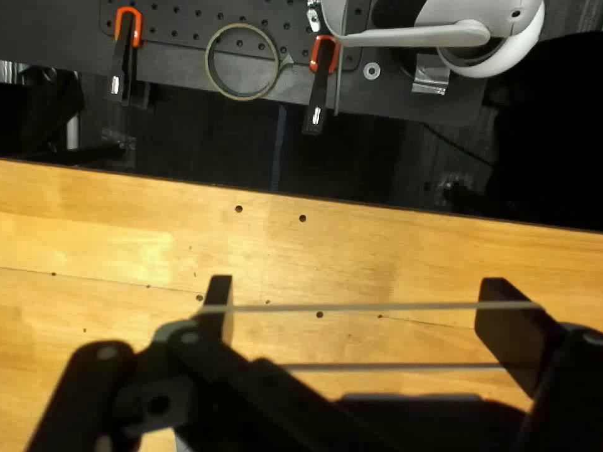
Q1. Is the surface at 5,255 nearer to the camera than the surface at 465,431, or the other way round?
A1. The surface at 465,431.

Q2. Is the surface at 73,413 nearer to the camera than the tabletop at 105,239, or the other way round?
A2. The surface at 73,413.

Q3. Is the surface at 597,350 nearer to the camera than the surface at 422,255, or the other way round?
A3. The surface at 597,350.

Q4. Please tell me the depth of the surface at 403,249 as seen from the camera.
A4. Approx. 577 millimetres.

Q5. I'd like the distance from the camera to the surface at 350,212.
A5. Approx. 565 millimetres.

Q6. Estimate the real-world distance between the surface at 73,413 and the tabletop at 105,239.
A6. Approx. 535 millimetres.

Q7. Distance of the surface at 465,431 relative to the surface at 5,255?
A7. Approx. 648 millimetres.

